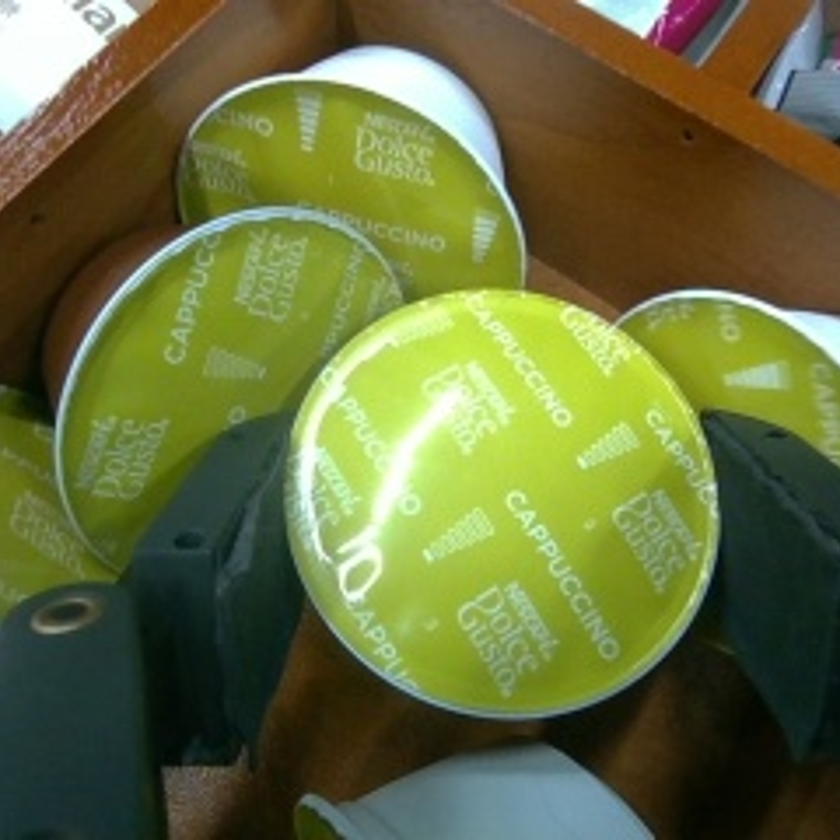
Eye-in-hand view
Q: How far does the yellow-green foil lid near <218, 330> extend at its longest?
A: 45 mm
Q: What does the yellow-green foil lid near <218, 330> measure across?
A: 19 mm
Q: How far is the yellow-green foil lid near <218, 330> from me, looking through this camera?
A: 90 mm
Q: Please give distance of the yellow-green foil lid near <218, 330> from the compartmented brown wooden box near <677, 190>.
A: 69 mm
